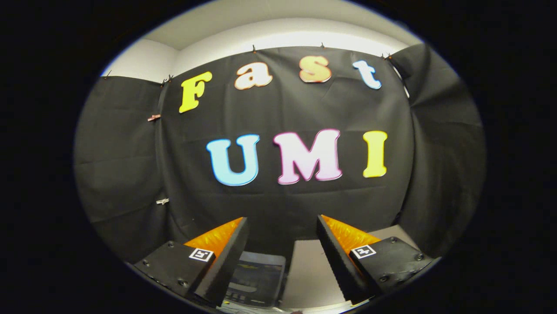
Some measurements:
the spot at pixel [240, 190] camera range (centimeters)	79.7
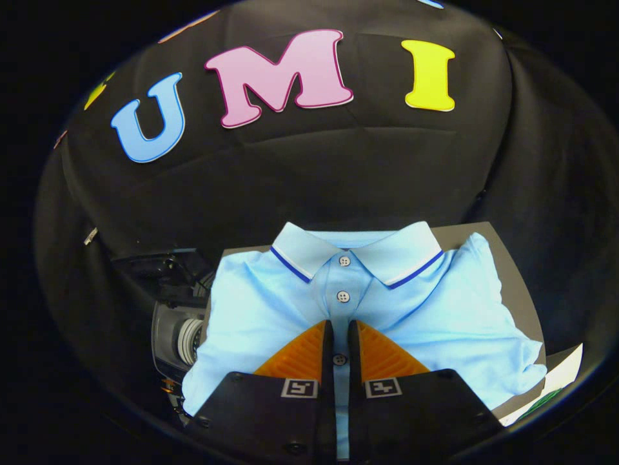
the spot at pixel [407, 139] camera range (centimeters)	48.9
